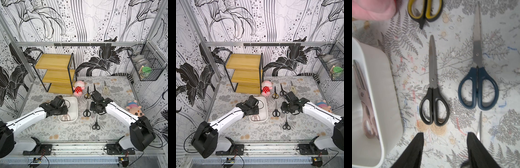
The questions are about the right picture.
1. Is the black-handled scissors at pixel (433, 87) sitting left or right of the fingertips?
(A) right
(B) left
(B) left
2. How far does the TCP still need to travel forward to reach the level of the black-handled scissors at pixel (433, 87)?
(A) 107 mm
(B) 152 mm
(A) 107 mm
